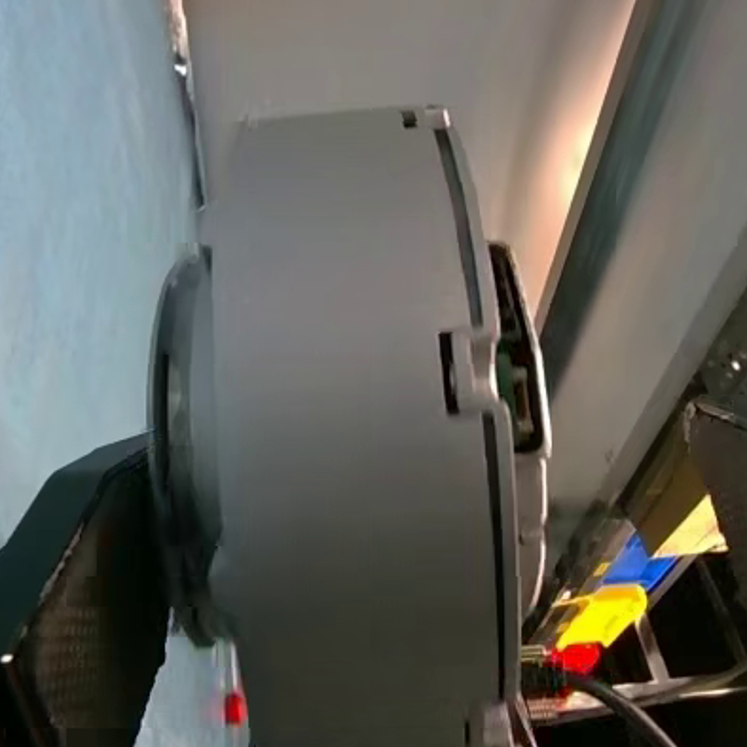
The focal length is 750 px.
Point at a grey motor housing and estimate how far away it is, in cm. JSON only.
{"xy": [351, 427], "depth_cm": 7.5}
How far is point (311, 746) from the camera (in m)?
0.081
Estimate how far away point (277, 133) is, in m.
0.097
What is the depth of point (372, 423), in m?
0.076
